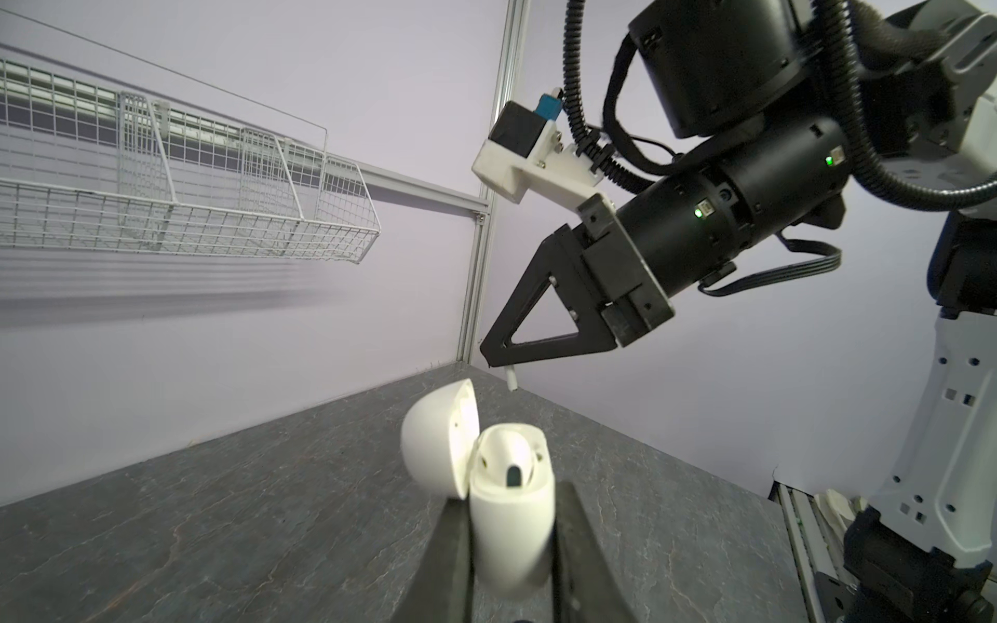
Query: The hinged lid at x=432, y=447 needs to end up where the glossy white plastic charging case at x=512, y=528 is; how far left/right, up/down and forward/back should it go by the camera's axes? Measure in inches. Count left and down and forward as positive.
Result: (-0.7, +0.5, -0.3)
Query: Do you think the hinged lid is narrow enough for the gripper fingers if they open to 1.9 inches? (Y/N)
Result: Y.
